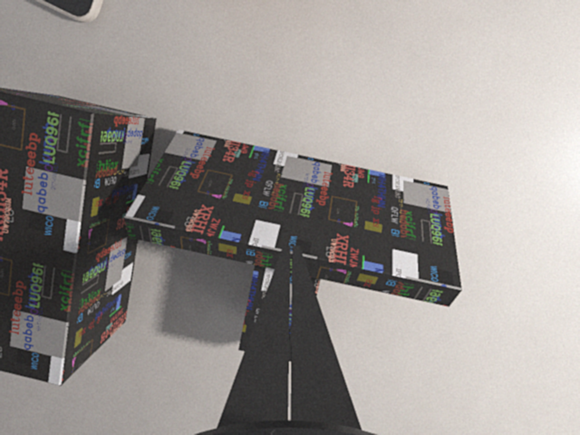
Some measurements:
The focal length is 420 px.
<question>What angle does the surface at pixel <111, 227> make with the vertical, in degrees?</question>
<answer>0°.</answer>
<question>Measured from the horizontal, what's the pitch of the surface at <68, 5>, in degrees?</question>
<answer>0°.</answer>
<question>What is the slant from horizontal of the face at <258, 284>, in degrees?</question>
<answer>0°.</answer>
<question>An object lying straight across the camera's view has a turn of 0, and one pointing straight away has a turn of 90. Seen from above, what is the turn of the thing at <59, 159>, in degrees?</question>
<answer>77°.</answer>
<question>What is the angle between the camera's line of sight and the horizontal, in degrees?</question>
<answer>78°.</answer>
